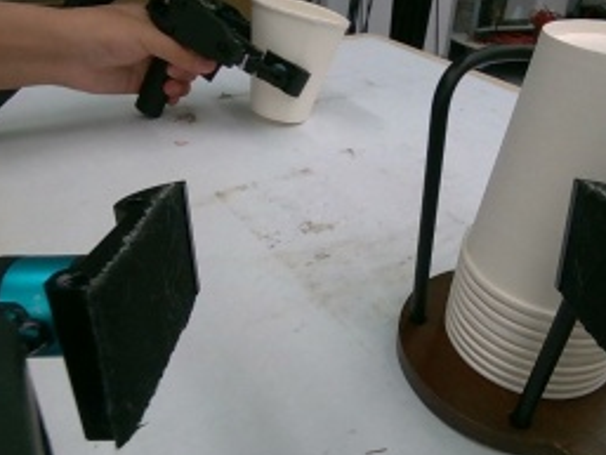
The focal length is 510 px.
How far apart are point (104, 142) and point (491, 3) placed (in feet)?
11.053

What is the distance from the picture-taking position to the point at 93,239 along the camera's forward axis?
0.312 m

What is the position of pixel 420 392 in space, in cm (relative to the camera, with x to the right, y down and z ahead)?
(5.0, 6.9, 21.0)

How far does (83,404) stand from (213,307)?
187mm

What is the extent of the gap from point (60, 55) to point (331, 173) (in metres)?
0.215

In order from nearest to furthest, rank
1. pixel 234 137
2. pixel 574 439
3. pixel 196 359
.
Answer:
pixel 574 439 → pixel 196 359 → pixel 234 137

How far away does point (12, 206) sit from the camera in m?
0.343

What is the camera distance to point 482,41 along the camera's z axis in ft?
10.088

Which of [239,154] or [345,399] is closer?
[345,399]

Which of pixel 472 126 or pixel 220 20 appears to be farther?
pixel 472 126

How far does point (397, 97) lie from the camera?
524mm

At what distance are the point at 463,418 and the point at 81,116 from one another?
41.6 cm

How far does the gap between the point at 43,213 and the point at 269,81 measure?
194 mm

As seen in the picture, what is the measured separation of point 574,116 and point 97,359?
0.482 feet

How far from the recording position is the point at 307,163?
39.7 cm

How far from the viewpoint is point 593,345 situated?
0.184m

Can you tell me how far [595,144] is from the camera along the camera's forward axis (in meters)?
0.151

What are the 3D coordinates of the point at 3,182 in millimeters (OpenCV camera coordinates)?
(-207, -31, 369)

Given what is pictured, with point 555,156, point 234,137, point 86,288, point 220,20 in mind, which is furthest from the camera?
point 234,137

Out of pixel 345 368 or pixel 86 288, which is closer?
pixel 86 288

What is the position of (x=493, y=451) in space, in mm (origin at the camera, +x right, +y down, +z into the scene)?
(74, 87, 191)

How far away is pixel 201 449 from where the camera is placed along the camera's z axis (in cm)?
19.5

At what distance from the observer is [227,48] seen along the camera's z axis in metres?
0.391
